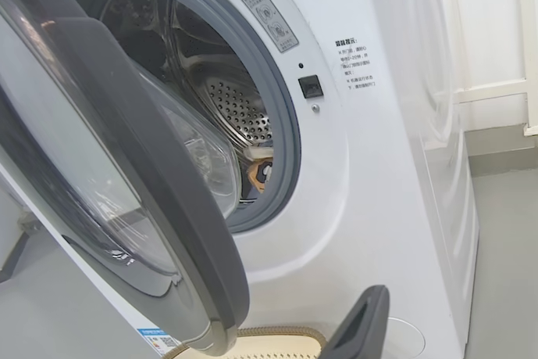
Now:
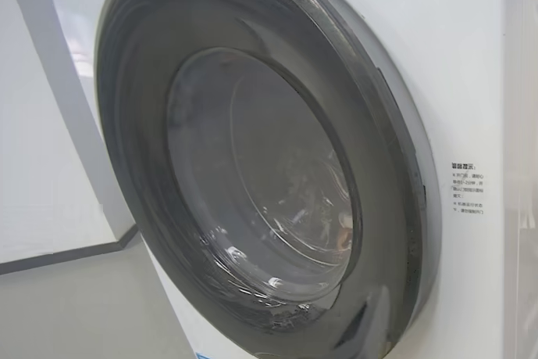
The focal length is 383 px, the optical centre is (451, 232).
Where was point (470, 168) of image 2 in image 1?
[352, 42]
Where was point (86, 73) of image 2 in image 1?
out of view
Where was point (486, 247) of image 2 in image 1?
[385, 117]
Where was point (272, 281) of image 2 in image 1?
hidden
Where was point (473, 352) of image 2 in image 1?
[401, 223]
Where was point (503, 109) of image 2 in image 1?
out of view
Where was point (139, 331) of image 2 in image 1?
[66, 343]
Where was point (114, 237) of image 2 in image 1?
out of view
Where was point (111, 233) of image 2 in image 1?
out of view
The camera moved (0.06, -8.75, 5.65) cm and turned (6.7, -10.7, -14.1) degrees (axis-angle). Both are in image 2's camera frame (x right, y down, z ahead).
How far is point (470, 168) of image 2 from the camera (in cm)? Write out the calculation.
In image 1: (352, 42)
Lens distortion: small
With the camera's turn undone = (352, 42) rotated by (-6.7, 10.7, 14.1) degrees = (468, 89)
Shift in y = 89 - 168 = -79 px
Pixels from centre = 89 - 232 = -143 px
Depth = (focal length * move down - pixels from centre * move ahead) / shift = (383 * (-8.75) - (-143) * 5.65) / (-79) = (-3351.25 - (-807.95)) / (-79) = -2543.3 / (-79) = 32.2 cm
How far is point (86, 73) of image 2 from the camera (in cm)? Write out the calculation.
In image 1: out of view, so can't triangulate
Estimated depth ≈ 44.4 cm
